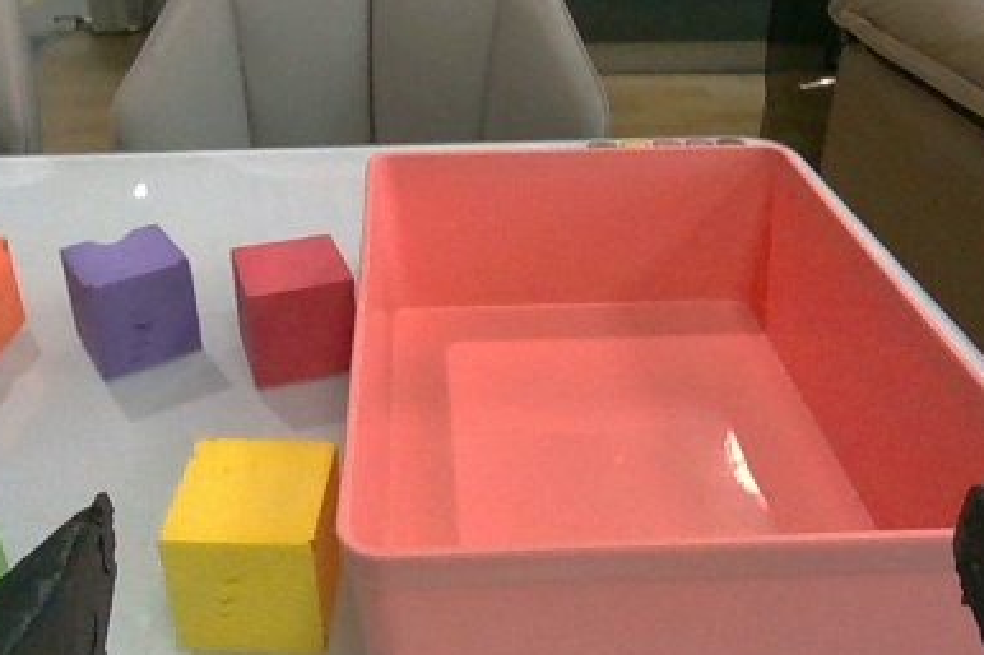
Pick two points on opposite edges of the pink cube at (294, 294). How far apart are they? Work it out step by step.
True size ≈ 8.0 cm
Opposite edges: (287, 240), (307, 378)
Apparent size = √((307 − 287)² + (378 − 240)²) = 139 px
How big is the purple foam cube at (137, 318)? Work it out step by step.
True size ≈ 7.4 cm
Opposite edges: (119, 241), (149, 365)
Apparent size = √((149 − 119)² + (365 − 241)²) = 128 px
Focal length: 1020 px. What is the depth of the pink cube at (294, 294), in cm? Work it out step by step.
Depth = focal length × true size / apparent size = 1020 × 8.0 / 139 = 58.7 cm
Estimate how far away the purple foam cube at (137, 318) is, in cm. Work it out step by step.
Depth = focal length × true size / apparent size = 1020 × 7.4 / 128 = 59.0 cm
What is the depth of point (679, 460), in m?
0.512
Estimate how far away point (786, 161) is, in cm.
58.7
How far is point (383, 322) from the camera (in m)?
0.538
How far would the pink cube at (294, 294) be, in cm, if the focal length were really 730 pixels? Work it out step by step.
Depth = focal length × true size / apparent size = 730 × 8.0 / 139 = 42.0 cm
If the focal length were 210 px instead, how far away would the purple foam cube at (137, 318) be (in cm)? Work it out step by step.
Depth = focal length × true size / apparent size = 210 × 7.4 / 128 = 12.1 cm
